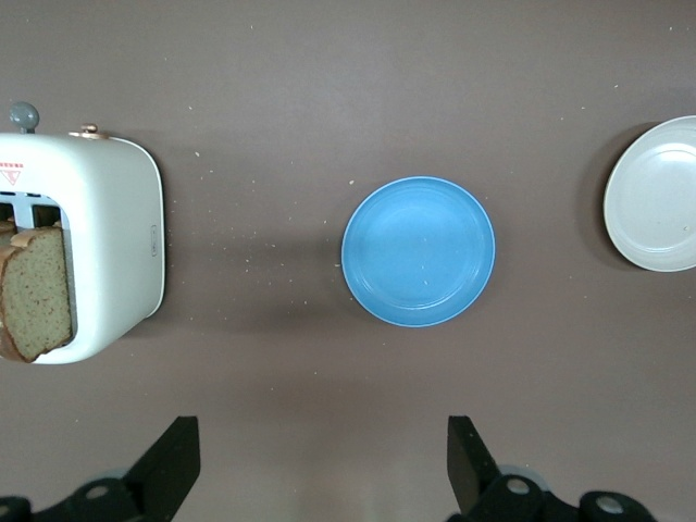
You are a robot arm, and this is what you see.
**The bread slice at <35, 303> is on the left or the right of the end effector?**
left

**Check the distance from my fingertips to the blue plate at <419, 241>. In mm, please.**
418

**Give me the fingertip distance to the toaster at <90, 179>. In mm, please.**
349

